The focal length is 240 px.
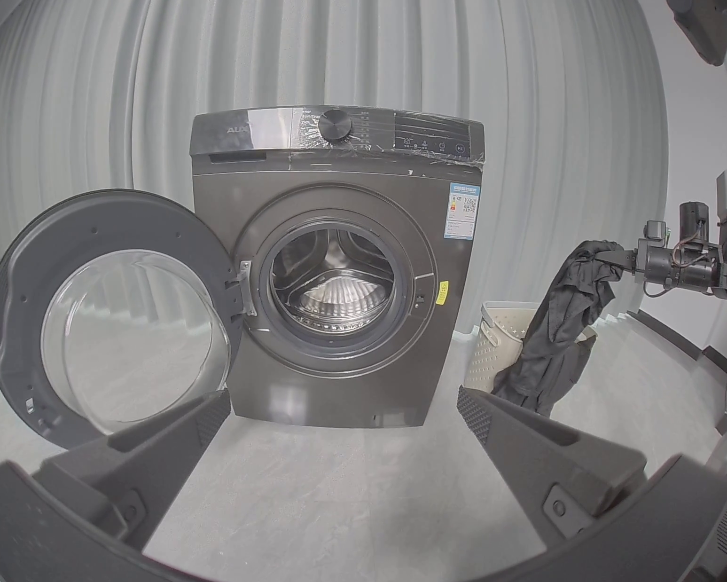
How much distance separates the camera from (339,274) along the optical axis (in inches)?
32.15

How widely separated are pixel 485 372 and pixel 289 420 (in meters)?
0.64

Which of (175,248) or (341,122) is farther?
(341,122)

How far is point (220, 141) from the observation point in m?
0.37

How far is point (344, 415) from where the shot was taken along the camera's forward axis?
682 mm

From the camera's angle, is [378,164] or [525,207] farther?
[525,207]

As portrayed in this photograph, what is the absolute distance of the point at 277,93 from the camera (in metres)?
0.75

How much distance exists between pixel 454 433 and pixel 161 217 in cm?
94.9

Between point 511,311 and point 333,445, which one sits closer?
point 333,445

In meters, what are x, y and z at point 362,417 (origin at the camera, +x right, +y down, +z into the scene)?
(0.002, 0.375, 0.689)

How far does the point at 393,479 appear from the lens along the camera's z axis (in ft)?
1.92

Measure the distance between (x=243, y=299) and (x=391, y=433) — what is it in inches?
23.80

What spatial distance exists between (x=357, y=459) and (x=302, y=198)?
70.4cm

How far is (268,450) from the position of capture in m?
0.62

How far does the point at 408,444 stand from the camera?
69.4 centimetres

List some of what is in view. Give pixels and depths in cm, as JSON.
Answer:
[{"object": "drum", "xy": [334, 285], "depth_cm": 82.6}]

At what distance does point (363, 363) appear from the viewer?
0.60 m

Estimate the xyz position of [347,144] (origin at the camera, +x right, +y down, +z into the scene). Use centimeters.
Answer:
(-2.4, -26.3, 39.1)
